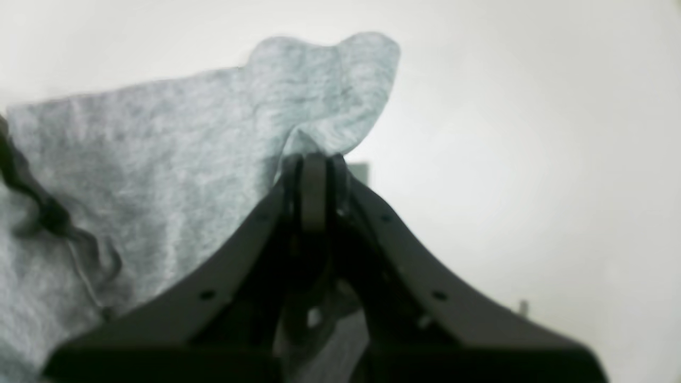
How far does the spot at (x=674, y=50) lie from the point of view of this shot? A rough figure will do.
5 in
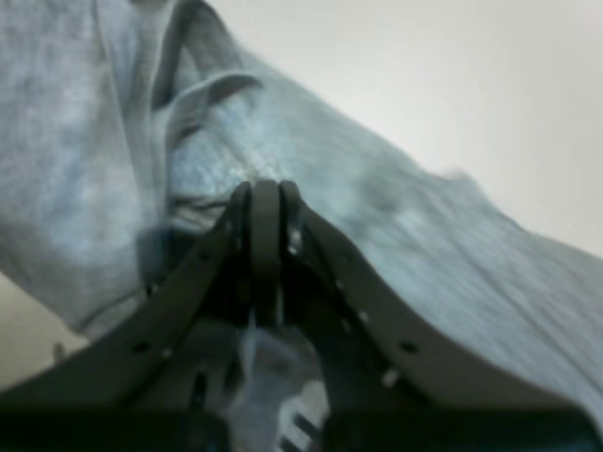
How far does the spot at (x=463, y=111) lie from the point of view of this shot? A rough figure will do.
7 in
